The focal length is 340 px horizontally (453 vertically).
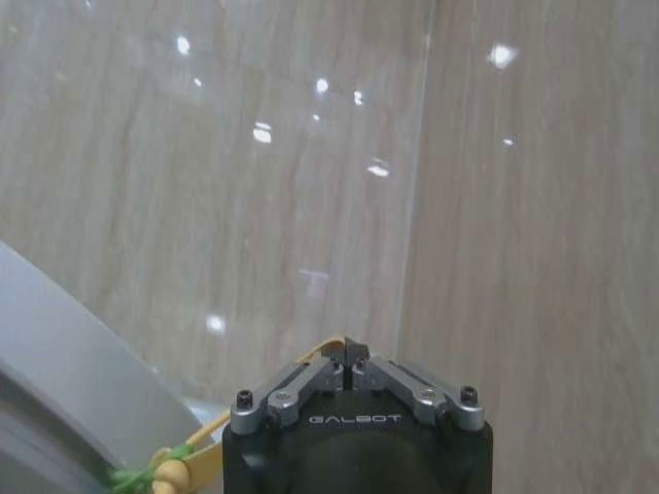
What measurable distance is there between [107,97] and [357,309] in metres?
0.720

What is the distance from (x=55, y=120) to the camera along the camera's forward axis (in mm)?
770

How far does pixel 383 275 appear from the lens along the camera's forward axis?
841mm

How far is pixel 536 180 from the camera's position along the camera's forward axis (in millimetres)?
398

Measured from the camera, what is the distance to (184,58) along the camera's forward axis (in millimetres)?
831

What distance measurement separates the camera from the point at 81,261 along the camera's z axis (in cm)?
74.0

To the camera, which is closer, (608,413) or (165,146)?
(608,413)

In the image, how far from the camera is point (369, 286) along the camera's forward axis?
32.83 inches

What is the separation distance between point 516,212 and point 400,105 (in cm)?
53.2

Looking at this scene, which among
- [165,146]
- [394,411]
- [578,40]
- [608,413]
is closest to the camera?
[394,411]

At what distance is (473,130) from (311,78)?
1.485ft

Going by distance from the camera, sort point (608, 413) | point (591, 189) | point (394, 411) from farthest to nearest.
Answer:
1. point (591, 189)
2. point (608, 413)
3. point (394, 411)

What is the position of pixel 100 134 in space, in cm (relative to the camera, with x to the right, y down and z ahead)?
(-55.2, -20.7, 78.2)

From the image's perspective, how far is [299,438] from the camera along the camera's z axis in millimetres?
113

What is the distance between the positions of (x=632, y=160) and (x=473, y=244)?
25.6 centimetres

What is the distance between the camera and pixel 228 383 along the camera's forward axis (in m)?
0.762

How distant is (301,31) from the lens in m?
0.878

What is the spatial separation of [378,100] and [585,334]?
0.695 metres

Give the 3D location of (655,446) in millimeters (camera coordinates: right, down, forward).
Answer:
(233, 106, 235)

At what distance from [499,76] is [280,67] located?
54.8 centimetres

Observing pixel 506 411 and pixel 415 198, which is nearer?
pixel 506 411

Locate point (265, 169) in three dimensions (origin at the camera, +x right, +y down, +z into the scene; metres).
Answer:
(-0.168, -0.153, 0.834)
